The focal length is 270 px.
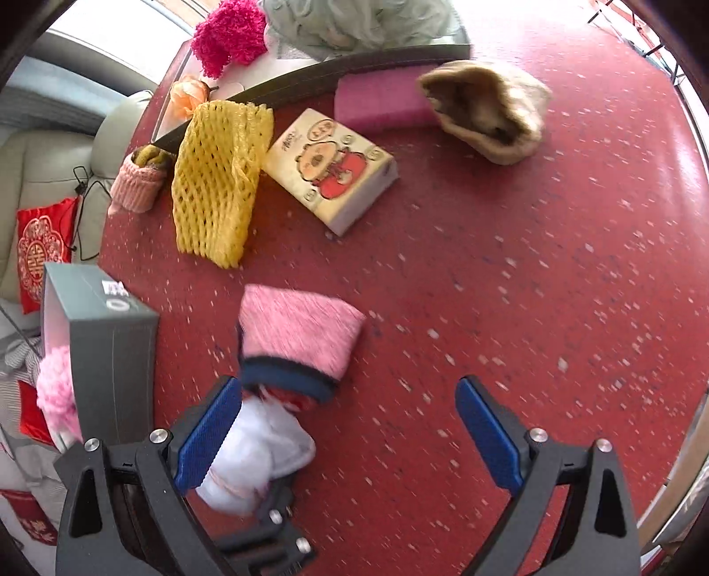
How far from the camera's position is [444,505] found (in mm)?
141

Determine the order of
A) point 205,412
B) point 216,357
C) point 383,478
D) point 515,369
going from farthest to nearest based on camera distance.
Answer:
point 216,357, point 383,478, point 515,369, point 205,412

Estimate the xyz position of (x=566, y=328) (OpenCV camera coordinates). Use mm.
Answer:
(129, 15, 122)

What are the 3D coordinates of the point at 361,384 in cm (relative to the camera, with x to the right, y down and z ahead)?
(0.9, 5.0, 16.0)

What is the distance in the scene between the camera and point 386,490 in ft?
0.508

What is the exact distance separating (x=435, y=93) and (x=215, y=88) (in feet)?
0.778

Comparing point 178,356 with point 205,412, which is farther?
point 178,356

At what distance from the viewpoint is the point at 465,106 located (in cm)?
10.0

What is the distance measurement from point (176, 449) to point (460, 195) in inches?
7.01

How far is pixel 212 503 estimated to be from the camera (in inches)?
4.92

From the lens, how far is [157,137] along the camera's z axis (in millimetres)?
188

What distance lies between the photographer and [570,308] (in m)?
0.121

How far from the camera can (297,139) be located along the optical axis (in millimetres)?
148

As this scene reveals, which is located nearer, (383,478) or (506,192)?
(506,192)

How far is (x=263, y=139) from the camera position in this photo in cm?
13.5

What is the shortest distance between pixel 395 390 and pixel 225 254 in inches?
5.57

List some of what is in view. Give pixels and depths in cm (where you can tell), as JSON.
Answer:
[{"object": "pink sponge", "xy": [377, 102], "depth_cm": 13.3}, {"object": "small knit roll", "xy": [138, 177], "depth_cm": 18.2}, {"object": "pink pompom", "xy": [58, 390]}, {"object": "grey box", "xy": [107, 355]}, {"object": "yellow mesh sleeve", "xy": [217, 182]}, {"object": "tissue pack", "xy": [333, 169], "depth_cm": 14.0}]

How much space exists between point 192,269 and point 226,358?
0.081m
